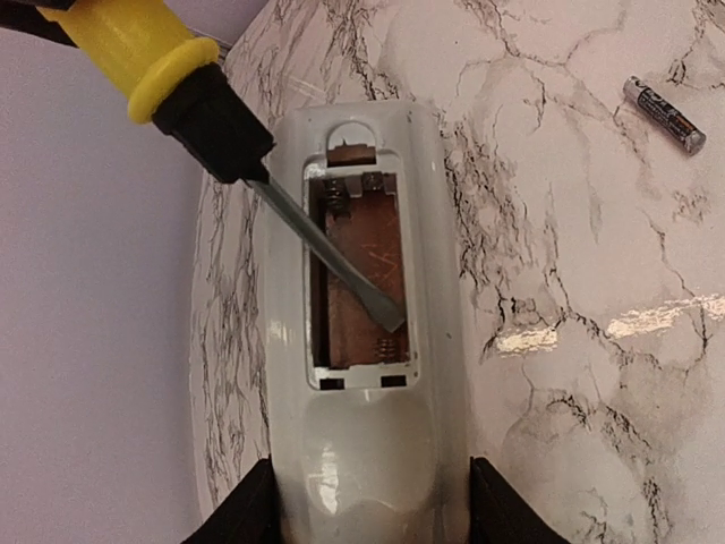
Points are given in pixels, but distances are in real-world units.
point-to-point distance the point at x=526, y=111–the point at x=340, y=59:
20.6 cm
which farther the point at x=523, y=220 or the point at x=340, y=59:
the point at x=340, y=59
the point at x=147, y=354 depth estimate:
48.3 cm
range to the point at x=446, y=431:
8.1 cm
